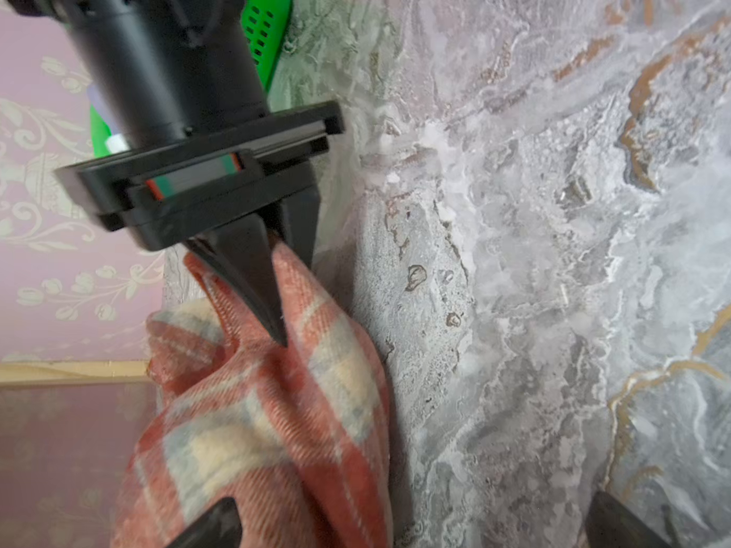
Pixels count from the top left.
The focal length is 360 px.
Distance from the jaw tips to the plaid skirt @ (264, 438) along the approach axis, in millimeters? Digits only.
45
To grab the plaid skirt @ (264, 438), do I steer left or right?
left
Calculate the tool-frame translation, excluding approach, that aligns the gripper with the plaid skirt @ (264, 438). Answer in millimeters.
left by 62, then down by 21
